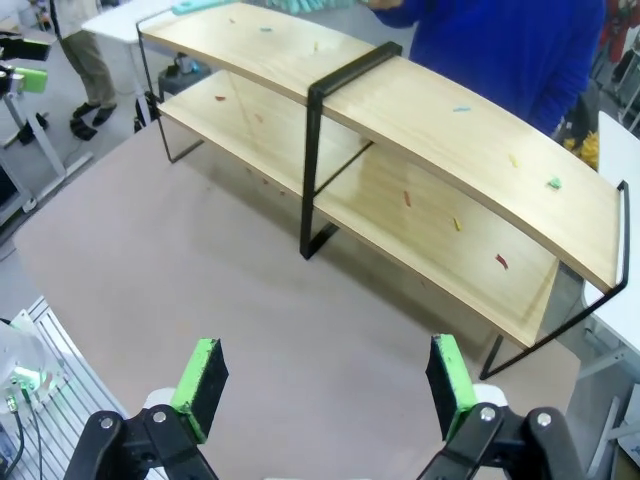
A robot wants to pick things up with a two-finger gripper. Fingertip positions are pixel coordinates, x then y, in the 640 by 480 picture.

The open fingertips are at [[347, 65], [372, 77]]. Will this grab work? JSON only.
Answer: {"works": true}

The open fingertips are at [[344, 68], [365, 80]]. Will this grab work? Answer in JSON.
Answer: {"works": true}

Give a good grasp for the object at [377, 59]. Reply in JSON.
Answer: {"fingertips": [[341, 63], [378, 79]]}

